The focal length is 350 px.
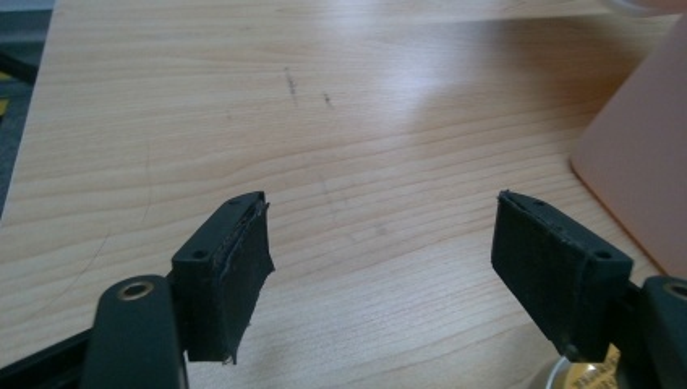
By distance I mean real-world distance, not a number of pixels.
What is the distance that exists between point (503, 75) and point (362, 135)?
138 mm

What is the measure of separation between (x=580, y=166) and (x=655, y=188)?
0.040 metres

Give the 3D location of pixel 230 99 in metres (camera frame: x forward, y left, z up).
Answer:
(0.222, 0.071, 0.060)

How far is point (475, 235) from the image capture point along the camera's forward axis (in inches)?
7.14

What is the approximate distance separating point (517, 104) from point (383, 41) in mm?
114

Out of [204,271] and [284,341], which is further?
[284,341]

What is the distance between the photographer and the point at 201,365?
13.3cm

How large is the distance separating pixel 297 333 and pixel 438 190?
4.21 inches

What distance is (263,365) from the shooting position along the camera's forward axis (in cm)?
13.5

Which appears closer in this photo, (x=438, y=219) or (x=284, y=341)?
(x=284, y=341)

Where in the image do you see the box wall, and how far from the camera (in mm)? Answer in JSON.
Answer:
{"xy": [640, 154], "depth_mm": 179}

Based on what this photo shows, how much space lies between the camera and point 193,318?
69 millimetres

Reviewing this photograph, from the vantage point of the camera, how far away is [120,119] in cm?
20.2

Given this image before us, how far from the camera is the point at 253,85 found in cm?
23.3

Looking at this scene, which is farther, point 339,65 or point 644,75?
point 339,65

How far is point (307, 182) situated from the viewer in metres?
0.190

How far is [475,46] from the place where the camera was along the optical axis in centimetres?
29.5

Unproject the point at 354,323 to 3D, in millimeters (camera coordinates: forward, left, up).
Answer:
(148, -4, -54)

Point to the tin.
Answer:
(579, 376)
